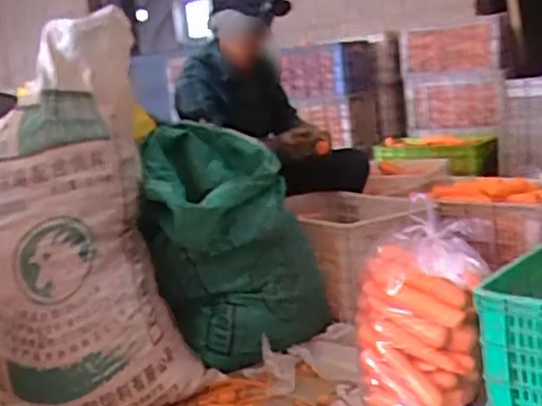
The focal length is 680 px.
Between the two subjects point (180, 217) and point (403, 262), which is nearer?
point (403, 262)

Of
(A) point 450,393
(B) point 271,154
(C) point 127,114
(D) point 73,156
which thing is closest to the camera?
(A) point 450,393

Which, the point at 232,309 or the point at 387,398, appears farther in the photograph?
the point at 232,309

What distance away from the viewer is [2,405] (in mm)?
1282

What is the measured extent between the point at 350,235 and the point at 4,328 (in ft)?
2.71

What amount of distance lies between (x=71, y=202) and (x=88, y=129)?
6.08 inches

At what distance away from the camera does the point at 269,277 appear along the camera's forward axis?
1.53 meters

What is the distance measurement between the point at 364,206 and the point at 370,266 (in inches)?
34.01

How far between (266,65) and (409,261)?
1122mm

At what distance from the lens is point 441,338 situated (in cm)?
118.7

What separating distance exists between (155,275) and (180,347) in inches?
6.49

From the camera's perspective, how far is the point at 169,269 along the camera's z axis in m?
1.48

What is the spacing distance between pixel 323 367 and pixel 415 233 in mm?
420

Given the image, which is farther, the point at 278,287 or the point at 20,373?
the point at 278,287

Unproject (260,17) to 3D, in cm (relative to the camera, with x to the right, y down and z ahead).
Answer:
(-2.9, -52.5, 193.9)

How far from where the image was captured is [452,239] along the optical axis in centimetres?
126.6

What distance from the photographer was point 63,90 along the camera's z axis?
132.2 cm

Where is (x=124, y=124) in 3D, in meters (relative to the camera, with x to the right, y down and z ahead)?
(-0.308, -0.166, 1.425)

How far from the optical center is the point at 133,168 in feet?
4.62

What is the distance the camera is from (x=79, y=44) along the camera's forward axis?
1.34m

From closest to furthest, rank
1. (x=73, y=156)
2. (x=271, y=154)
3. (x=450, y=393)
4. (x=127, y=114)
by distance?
(x=450, y=393)
(x=73, y=156)
(x=127, y=114)
(x=271, y=154)

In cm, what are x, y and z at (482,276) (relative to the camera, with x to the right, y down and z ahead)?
(37.4, 13.1, 120.4)

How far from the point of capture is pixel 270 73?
2246 mm
